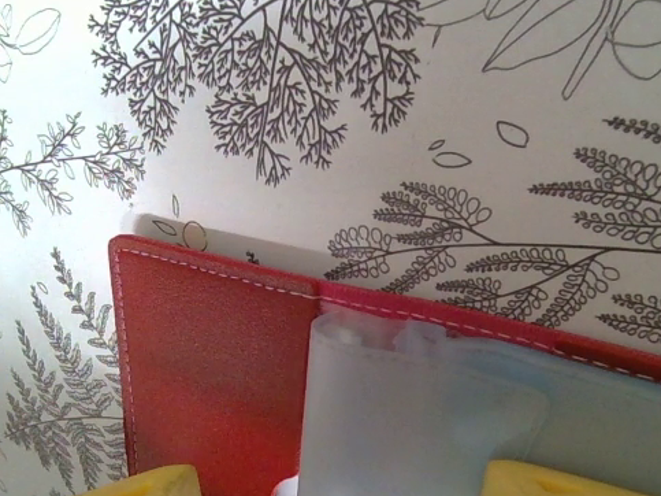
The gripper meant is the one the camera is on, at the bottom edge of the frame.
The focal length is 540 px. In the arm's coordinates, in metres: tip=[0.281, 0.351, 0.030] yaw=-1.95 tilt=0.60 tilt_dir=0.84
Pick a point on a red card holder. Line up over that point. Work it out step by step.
Red card holder: pixel (214, 328)
Where the gripper would land: (360, 471)
Gap right in the picture ≈ -0.040 m
Gap up in the picture ≈ 0.020 m
Picture right, in the arm's axes = (cos(yaw), sin(yaw)) = (cos(-1.95), sin(-1.95)) = (-0.370, -0.929)
Picture up, in the arm's axes = (-sin(yaw), cos(yaw)) = (0.929, -0.370)
Move = gap right × picture right + gap up × picture up = -0.040 × (-0.370, -0.929) + 0.020 × (0.929, -0.370) = (0.033, 0.030) m
New position = tip + move = (0.281, 0.351) + (0.033, 0.030) = (0.314, 0.381) m
Distance to move = √(0.033² + 0.030²) = 0.045 m
Lined up before the move (within 0.02 m)? 0.045 ≥ 0.02, so no
